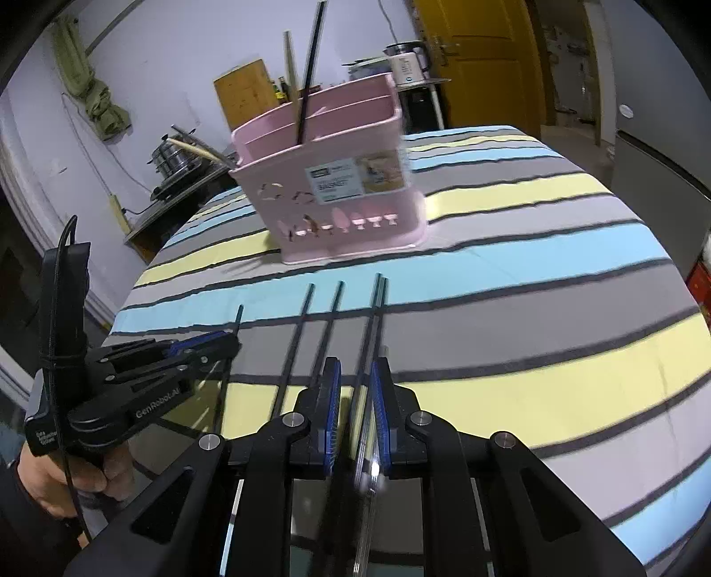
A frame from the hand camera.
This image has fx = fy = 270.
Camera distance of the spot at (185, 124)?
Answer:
approx. 1149mm
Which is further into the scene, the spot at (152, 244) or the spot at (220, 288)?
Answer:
the spot at (152, 244)
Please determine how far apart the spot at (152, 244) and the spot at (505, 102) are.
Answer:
approx. 2293mm
